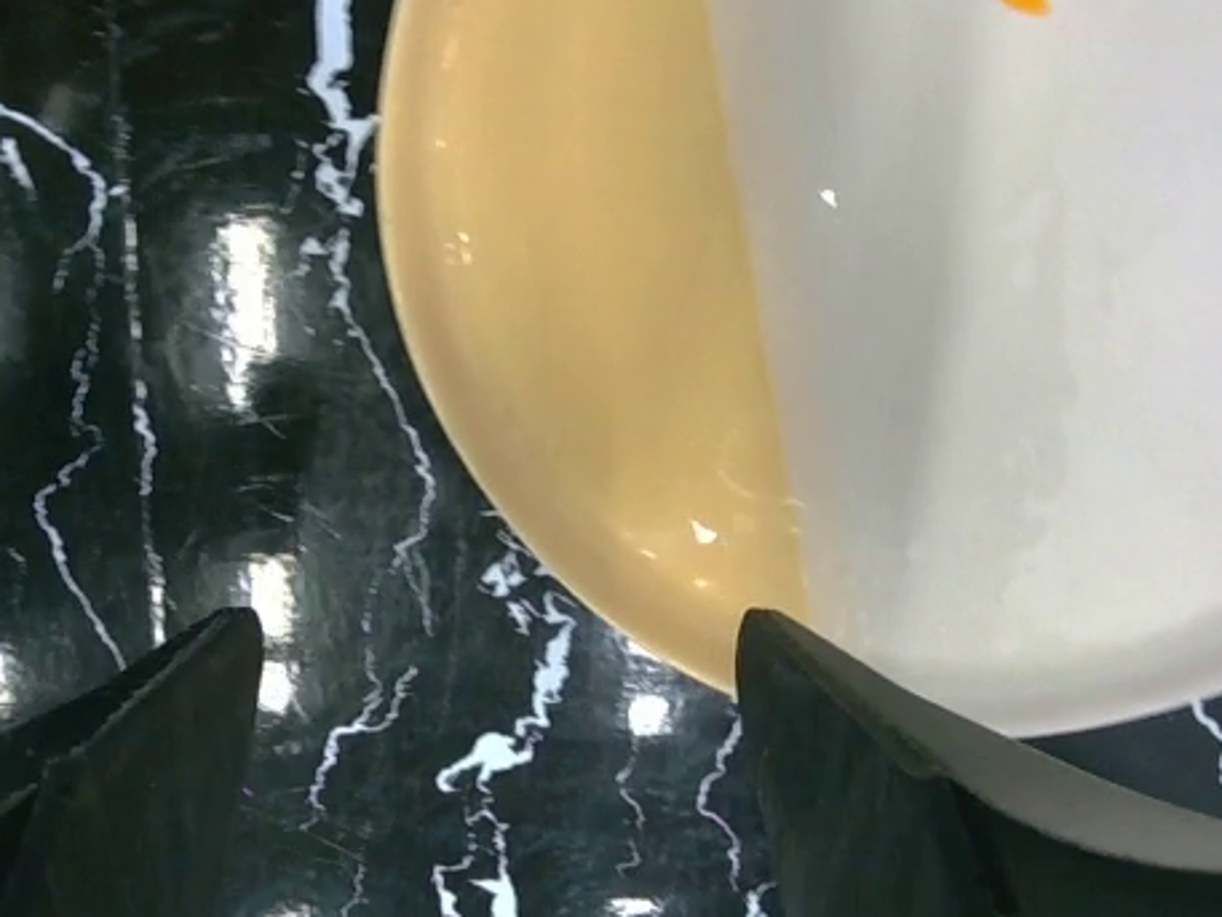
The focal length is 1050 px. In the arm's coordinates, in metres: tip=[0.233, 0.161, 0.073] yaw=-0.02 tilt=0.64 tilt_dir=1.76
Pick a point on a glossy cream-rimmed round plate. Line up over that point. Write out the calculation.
Glossy cream-rimmed round plate: at (560, 209)
Going straight down, the gripper lands at: (541, 531)
Error right in the picture ≈ 0.003 m
Error up in the picture ≈ 0.059 m
Picture right, in the arm's axes = (cos(yaw), sin(yaw)) = (cos(-0.02), sin(-0.02)) = (1.000, -0.020)
Picture up, in the arm's axes = (-sin(yaw), cos(yaw)) = (0.020, 1.000)
Move = error right * picture right + error up * picture up = 0.003 * (1.000, -0.020) + 0.059 * (0.020, 1.000) = (0.004, 0.059) m
New position = tip + move = (0.233, 0.161) + (0.004, 0.059) = (0.237, 0.220) m
Distance to move = sqrt(0.004^2 + 0.059^2) = 0.059 m
Lined up already (within 0.02 m)? 0.059 >= 0.02, so no
